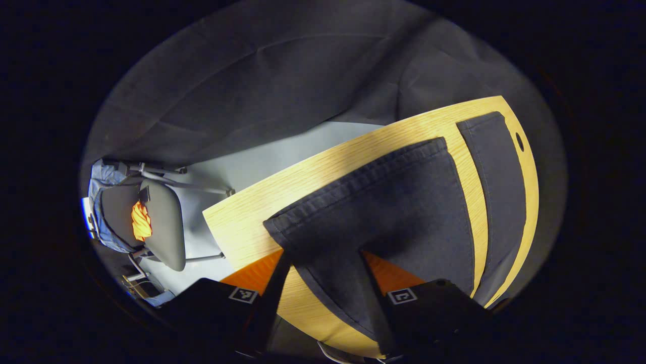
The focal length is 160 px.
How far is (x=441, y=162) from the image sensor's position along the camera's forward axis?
0.139m

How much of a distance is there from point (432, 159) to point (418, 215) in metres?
0.068

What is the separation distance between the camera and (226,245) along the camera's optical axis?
0.150 m

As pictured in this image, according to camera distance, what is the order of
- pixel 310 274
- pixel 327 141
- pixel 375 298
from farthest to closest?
pixel 327 141, pixel 310 274, pixel 375 298

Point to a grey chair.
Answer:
(161, 222)

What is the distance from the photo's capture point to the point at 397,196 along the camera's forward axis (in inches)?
5.49

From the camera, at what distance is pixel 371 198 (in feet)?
0.459

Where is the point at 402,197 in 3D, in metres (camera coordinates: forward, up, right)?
(0.139, -0.013, 0.077)

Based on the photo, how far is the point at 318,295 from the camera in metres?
0.138

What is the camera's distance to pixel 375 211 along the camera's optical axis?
140mm

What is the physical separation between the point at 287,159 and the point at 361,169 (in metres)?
0.729

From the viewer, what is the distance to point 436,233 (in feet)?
0.449

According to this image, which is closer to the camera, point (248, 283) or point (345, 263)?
point (248, 283)

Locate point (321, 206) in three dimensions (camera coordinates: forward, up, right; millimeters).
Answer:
(140, -20, 0)

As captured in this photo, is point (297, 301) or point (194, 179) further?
point (194, 179)

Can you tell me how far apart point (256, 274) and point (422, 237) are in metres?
0.158

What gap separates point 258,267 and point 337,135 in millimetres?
796

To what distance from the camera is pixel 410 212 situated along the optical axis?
0.138 metres
